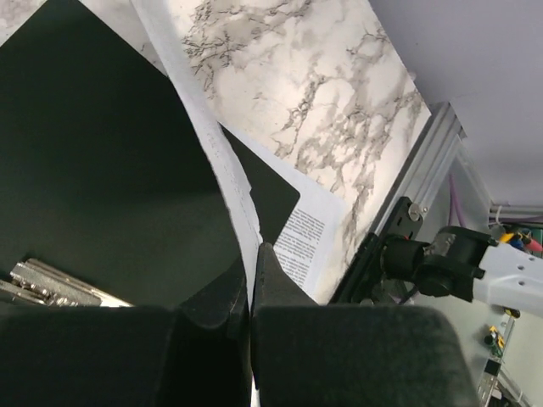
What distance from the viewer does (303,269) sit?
0.43m

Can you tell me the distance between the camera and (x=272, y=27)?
1.280 feet

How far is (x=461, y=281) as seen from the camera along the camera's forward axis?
390 mm

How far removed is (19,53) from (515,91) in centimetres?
63.6

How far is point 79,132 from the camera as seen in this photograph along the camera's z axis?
0.28m

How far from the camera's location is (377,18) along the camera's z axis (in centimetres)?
49.2

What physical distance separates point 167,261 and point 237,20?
0.27 m

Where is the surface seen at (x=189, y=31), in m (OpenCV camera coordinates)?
(-0.086, -0.178, 0.334)

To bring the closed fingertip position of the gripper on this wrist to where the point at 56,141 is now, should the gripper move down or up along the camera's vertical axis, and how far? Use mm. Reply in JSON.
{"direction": "up", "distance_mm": 74}

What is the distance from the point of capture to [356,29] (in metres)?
0.47

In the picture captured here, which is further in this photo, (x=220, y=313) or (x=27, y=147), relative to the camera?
(x=27, y=147)

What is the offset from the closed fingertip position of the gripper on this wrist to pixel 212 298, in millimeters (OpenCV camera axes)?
(-9, 4, -65)

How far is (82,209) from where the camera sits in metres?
0.29

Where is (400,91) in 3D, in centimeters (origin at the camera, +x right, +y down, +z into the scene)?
(20.4, -18.8, 53.2)

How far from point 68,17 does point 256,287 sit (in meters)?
0.31

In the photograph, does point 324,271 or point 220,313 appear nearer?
point 220,313

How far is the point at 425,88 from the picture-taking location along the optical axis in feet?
1.96

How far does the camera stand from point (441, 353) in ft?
0.10

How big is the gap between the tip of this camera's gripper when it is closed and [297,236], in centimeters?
27.9

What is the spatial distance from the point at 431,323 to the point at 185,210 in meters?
0.33

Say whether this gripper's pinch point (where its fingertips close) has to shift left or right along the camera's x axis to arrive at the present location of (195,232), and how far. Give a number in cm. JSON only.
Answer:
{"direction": "left", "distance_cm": 7.5}

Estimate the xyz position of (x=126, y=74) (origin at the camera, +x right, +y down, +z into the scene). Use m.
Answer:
(-0.135, -0.122, 0.302)

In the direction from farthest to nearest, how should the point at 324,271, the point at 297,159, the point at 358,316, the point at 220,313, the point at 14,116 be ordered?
the point at 324,271 > the point at 297,159 > the point at 14,116 > the point at 220,313 > the point at 358,316

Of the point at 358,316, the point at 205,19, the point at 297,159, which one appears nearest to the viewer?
the point at 358,316

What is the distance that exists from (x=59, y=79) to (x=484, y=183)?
2.490ft

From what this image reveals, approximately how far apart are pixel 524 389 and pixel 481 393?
0.23 m
